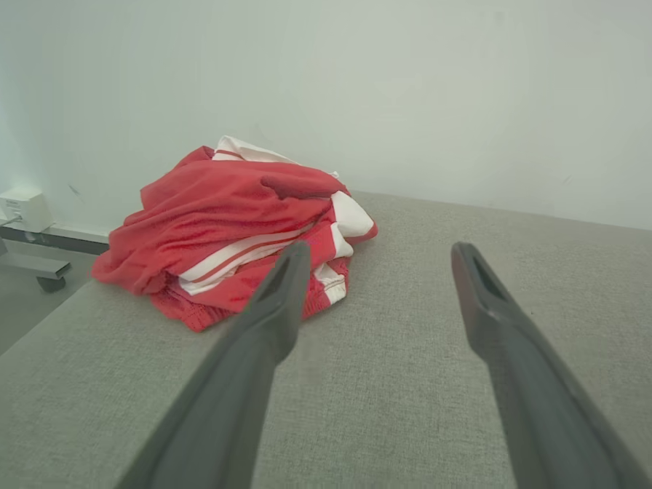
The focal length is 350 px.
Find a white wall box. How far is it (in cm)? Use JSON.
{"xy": [23, 209], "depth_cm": 77.5}
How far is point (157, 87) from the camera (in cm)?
64.7
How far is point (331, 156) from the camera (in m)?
0.669
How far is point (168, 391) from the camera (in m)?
0.234
